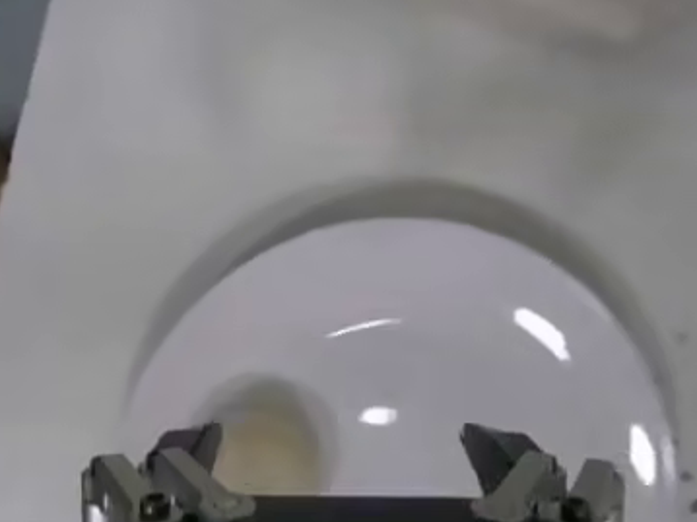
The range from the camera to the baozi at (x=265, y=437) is 0.35 m.
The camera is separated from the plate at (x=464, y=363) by 0.37 m.
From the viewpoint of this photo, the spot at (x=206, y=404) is 0.35 m away.
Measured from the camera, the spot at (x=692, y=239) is 0.38 m away.
